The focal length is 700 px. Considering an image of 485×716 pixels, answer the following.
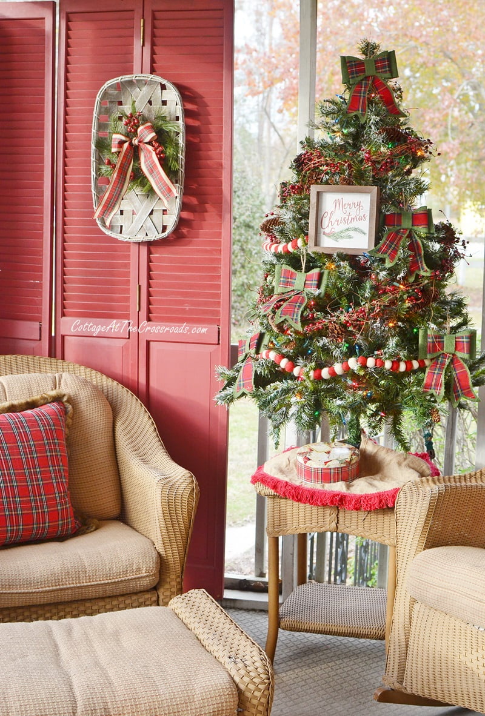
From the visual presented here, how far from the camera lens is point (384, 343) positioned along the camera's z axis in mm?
2043

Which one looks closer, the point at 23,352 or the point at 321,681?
the point at 321,681

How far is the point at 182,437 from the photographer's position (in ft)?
8.70

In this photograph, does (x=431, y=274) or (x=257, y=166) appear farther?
(x=257, y=166)

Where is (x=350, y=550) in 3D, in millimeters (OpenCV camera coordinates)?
(606, 1082, 3910)

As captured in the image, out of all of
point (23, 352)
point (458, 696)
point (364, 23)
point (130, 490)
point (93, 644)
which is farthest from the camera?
point (364, 23)

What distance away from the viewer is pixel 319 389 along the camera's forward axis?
83.4 inches

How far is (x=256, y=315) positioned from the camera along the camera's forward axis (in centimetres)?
225

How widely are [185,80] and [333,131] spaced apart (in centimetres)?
69

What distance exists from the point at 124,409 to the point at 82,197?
0.83 m

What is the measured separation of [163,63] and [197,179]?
0.43 metres

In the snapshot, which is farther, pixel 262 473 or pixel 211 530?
pixel 211 530

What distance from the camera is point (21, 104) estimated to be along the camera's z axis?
2.64m

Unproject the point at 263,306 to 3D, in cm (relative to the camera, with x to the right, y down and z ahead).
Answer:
(7, -16, 218)

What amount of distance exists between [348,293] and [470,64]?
3764 millimetres

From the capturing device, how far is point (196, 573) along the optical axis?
2.68 m

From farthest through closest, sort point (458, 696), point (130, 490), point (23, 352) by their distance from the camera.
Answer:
point (23, 352) > point (130, 490) > point (458, 696)

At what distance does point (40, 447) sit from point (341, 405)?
3.04 ft

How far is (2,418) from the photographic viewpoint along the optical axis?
2154mm

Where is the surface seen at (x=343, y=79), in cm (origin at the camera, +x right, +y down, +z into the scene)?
(31, -85, 213)

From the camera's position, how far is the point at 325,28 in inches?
211

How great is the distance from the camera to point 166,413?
2660 mm

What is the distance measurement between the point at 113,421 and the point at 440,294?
1.19 metres
